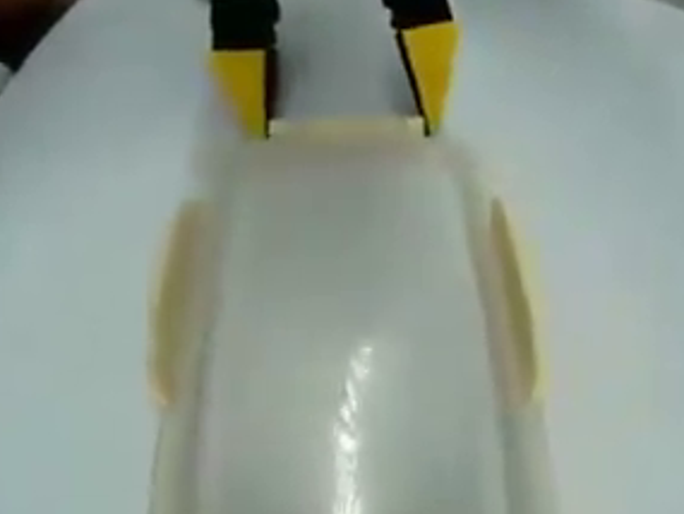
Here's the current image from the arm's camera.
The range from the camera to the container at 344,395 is 14.1cm.
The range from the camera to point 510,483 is 12.8cm.
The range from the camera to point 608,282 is 17.6cm.
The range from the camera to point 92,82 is 27.8cm.
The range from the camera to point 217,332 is 15.6cm.
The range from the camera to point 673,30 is 36.2cm.
